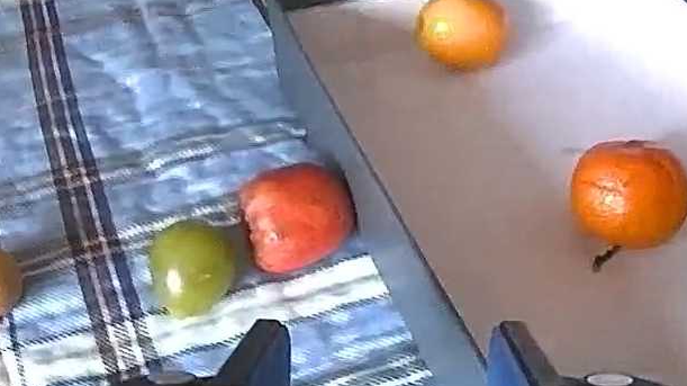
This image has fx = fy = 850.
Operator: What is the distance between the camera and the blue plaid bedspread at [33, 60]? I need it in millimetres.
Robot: ~343 mm
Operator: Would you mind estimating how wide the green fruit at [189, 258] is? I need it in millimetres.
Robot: ~26 mm
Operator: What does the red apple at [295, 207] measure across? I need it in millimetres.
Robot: ~32 mm
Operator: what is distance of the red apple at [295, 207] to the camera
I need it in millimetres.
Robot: ~252 mm
